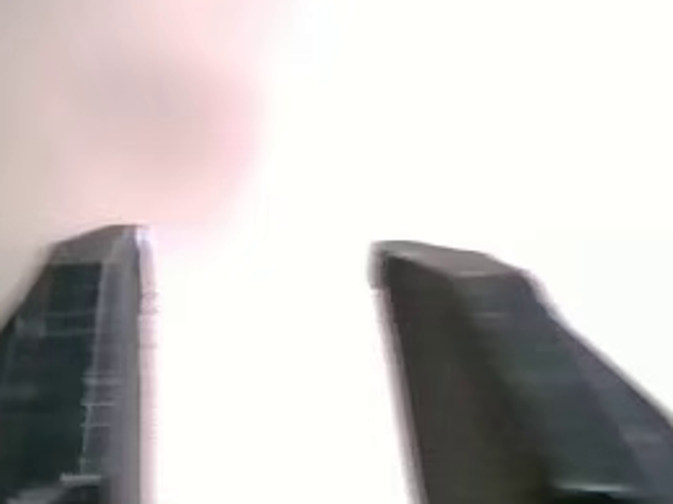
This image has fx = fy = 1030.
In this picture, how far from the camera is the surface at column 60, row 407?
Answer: 0.069 meters.
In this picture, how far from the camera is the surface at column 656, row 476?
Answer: 0.073 meters.
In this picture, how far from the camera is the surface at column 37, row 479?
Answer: 0.064 meters.
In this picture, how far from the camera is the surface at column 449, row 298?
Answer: 0.090 meters.
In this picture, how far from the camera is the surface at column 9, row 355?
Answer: 0.075 meters.
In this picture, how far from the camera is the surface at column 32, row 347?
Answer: 0.076 meters.
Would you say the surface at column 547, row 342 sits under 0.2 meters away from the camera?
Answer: Yes.
